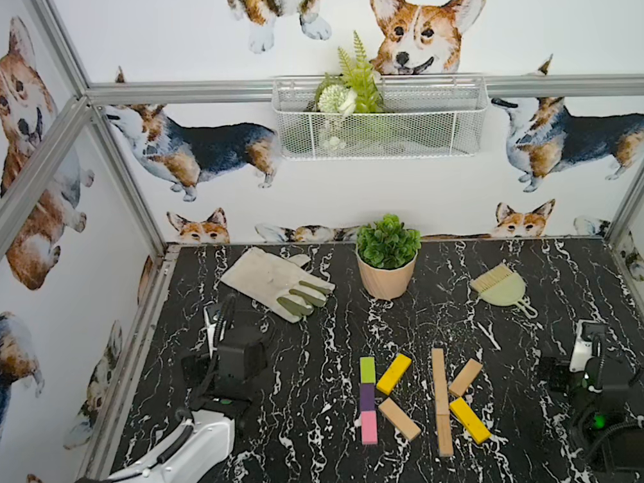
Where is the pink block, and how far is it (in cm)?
(368, 430), 89.3 cm
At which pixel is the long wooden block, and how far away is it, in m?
(391, 410), 0.934 m
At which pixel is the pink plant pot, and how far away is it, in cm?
(388, 285), 106.3 cm
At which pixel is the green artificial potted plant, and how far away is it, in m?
(388, 243), 1.028 m
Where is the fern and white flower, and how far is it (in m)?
(353, 88), 0.834 m
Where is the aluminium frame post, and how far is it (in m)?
(42, 8), 0.805 m
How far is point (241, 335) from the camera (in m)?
0.712
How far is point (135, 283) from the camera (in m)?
1.186
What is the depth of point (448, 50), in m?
0.914
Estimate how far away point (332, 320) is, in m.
1.087
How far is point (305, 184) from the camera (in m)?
1.144
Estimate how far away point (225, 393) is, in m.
0.696
